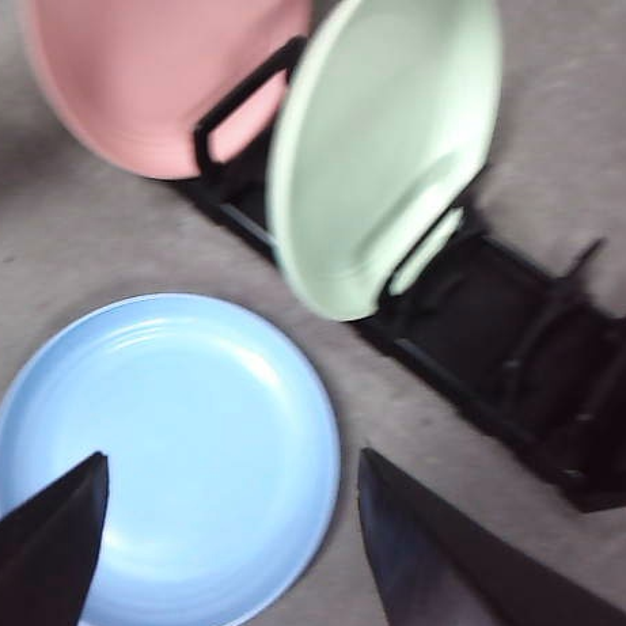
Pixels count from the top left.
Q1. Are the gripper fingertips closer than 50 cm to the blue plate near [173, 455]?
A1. yes

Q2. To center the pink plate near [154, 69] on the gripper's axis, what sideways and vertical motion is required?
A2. left 5.2 cm, up 8.2 cm

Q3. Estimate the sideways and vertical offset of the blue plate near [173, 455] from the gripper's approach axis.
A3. left 3.6 cm, down 13.9 cm

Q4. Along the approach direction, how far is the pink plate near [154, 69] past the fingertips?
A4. 34.5 cm

